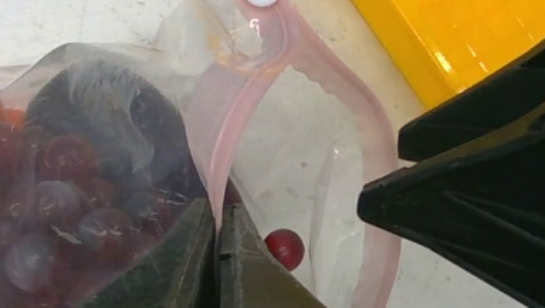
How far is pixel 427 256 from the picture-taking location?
419 millimetres

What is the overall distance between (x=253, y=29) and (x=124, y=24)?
227 millimetres

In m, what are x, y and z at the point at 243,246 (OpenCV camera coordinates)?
(-0.005, 0.016, 0.110)

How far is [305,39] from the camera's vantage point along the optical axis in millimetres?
215

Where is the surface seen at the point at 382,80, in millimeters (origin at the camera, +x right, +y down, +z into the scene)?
(78, -53, 444)

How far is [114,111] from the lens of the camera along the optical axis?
0.229 metres

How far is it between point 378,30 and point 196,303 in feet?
1.216

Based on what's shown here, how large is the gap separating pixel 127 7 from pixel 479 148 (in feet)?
0.964

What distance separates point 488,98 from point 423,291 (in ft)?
0.645

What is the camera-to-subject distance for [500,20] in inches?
18.71

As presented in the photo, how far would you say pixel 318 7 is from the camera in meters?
0.449

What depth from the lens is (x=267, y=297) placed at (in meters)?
0.087

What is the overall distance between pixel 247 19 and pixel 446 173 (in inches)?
3.39

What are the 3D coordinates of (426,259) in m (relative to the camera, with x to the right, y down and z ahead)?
(0.102, 0.070, 0.418)

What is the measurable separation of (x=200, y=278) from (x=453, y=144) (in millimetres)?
189

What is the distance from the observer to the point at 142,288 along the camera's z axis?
0.292 feet

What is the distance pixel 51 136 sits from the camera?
9.10 inches

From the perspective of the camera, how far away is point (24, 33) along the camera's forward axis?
401 millimetres
